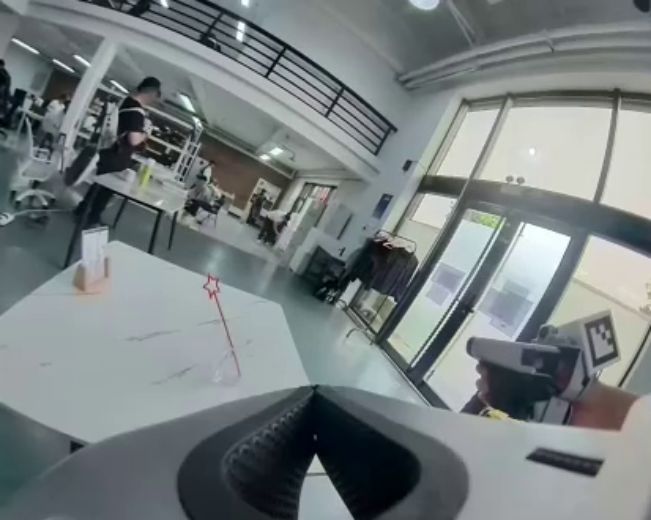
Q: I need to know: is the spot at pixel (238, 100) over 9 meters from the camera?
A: no
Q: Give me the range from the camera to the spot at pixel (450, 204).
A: The spot at pixel (450, 204) sits about 3.39 meters away.
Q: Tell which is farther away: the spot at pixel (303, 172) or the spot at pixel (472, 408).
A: The farther one is the spot at pixel (303, 172).
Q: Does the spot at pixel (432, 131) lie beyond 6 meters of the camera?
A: no
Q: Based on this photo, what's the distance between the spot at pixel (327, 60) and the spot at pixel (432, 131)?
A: approx 2.40 meters
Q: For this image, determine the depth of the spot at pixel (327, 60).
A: Roughly 3.84 meters.
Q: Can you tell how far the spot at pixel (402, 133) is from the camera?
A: I'd say 4.39 meters.
